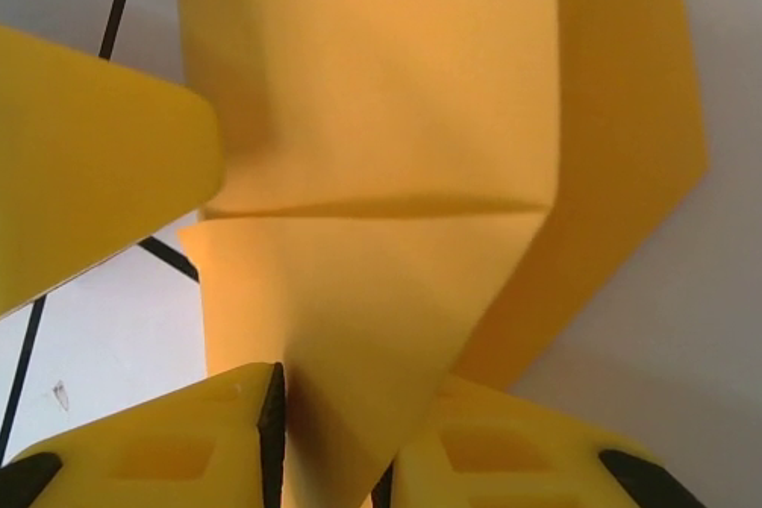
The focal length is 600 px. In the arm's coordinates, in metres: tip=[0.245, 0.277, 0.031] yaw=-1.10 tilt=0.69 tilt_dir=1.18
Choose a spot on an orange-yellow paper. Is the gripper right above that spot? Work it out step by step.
Orange-yellow paper: at (382, 21)
Where the gripper would land: (326, 392)
Error right in the image ≈ 0.012 m
Error up in the image ≈ 0.054 m
Image right, in the arm's axes = (cos(yaw), sin(yaw)) = (cos(-1.10), sin(-1.10)) = (0.454, -0.891)
Image up, in the arm's axes = (-sin(yaw), cos(yaw)) = (0.891, 0.454)
Move = error right × image right + error up × image up = 0.012 × (0.454, -0.891) + 0.054 × (0.891, 0.454) = (0.054, 0.014) m
Goal = tip + move = (0.245, 0.277) + (0.054, 0.014) = (0.299, 0.291) m
Distance to move = √(0.054² + 0.014²) = 0.056 m
Lined up (within 0.02 m)? 0.056 ≥ 0.02, so no
